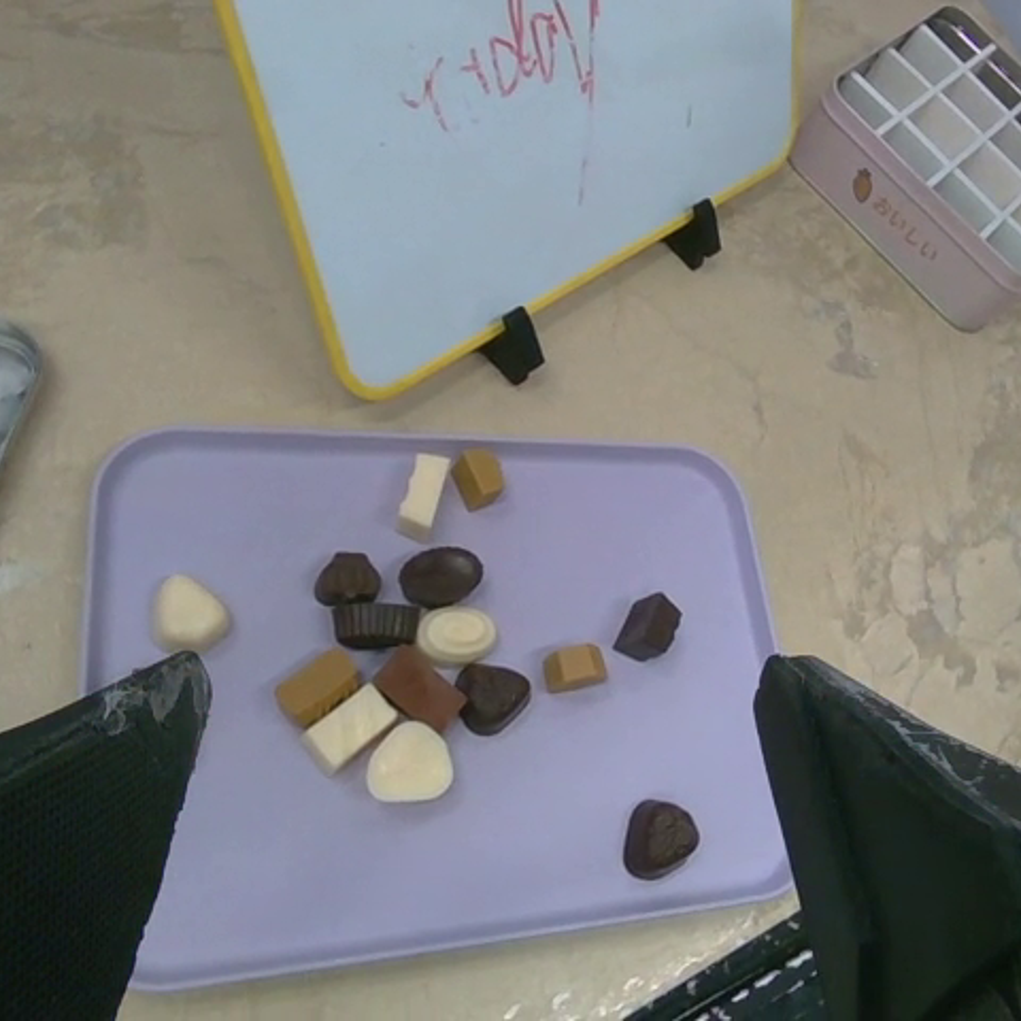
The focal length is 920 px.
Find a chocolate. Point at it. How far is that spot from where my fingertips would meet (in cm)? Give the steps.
Where the fingertips would meet: at (501, 674), depth ≈ 14.8 cm
Chocolate: at (411, 660), depth ≈ 37.7 cm
Forward = object depth − fingertip depth = 37.7 − 14.8 = 22.9 cm
Right of the fingertips ≈ -4.9 cm
Down from the fingertips ≈ 3.3 cm
Total distance = √(forward² + right² + down²) = √(22.9² + (-4.9)² + 3.3²) = 23.6 cm
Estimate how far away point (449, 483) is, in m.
0.434
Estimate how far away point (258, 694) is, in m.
0.370
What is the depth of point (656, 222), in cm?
50.3
